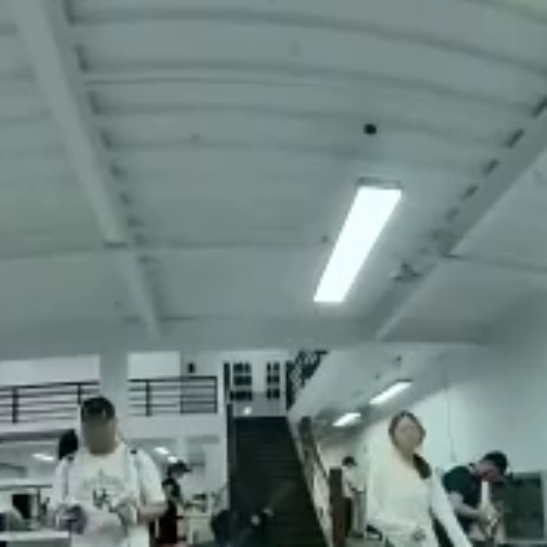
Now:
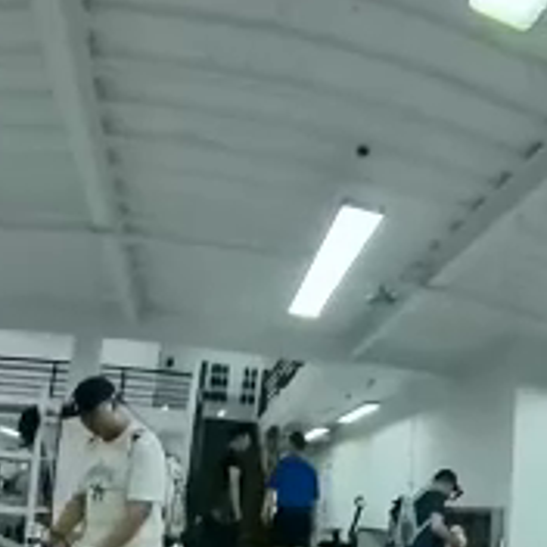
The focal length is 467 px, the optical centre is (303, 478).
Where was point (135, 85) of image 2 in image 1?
[130, 95]
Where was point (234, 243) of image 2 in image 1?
[249, 240]
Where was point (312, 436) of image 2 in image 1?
[344, 422]
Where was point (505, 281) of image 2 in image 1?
[526, 241]
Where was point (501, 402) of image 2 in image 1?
[536, 363]
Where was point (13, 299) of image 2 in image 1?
[33, 328]
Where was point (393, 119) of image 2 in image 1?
[398, 93]
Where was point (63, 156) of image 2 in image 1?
[67, 177]
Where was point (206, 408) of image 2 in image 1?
[234, 408]
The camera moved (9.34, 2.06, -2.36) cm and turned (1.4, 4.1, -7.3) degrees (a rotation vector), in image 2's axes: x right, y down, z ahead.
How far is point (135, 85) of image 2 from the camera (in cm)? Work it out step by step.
In image 1: (130, 95)
Lens distortion: too large to triangulate
Depth ≈ 160.8 cm
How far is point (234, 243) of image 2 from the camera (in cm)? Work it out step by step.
In image 1: (249, 240)
Lens distortion: too large to triangulate
Depth ≈ 286.2 cm
